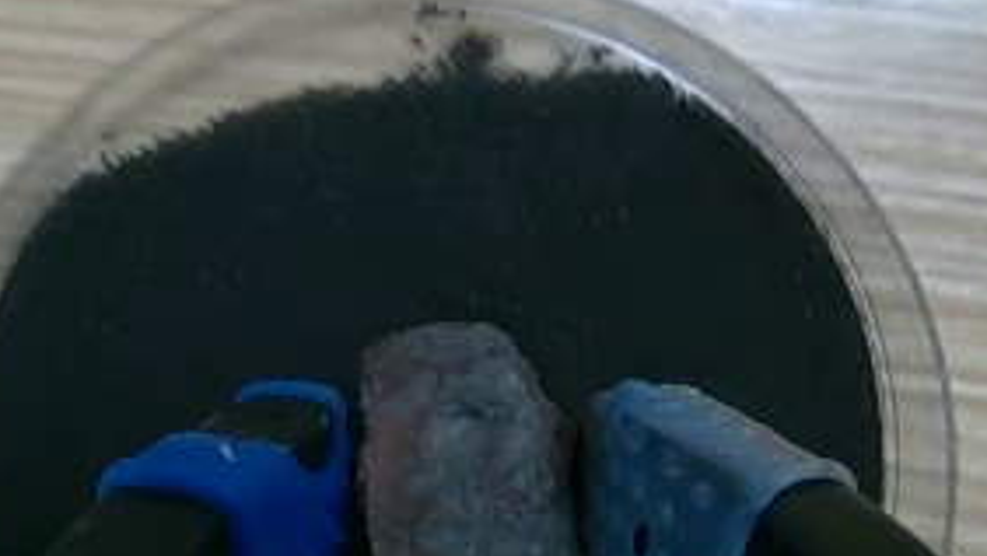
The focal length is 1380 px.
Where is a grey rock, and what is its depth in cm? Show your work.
Pixel: (463, 456)
Opposite edges: (366, 513), (573, 500)
Span in pixels = sqrt((573 - 366)^2 + (513 - 500)^2) = 207 px
Physical span ≈ 2.1 cm
Distance from the camera = focal length * physical span / span in pixels = 1380 * 2.1 / 207 = 14.0 cm
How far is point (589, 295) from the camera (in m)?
0.135
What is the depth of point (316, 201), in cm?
13.6
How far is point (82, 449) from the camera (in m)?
0.139
